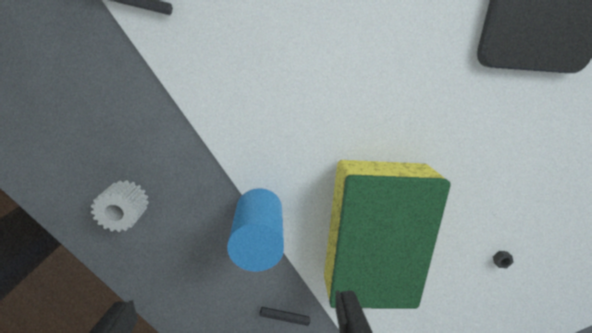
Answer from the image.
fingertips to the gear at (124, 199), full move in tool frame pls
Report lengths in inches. The move that takes the tool tip to the gear at (124, 199), in its own frame, is 3.4 in to the left, 0.2 in up and 3.5 in forward.
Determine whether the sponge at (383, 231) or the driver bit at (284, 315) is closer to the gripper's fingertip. Of the sponge at (383, 231) and the driver bit at (284, 315), the one the claw is nearest to is the sponge.
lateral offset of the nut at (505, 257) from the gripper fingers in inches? The left-right offset of the nut at (505, 257) with respect to the end effector is 7.8 in to the right.
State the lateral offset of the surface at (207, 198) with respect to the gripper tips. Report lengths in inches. The lateral shift required before the jaws line up with the surface at (207, 198) is 1.5 in to the left.
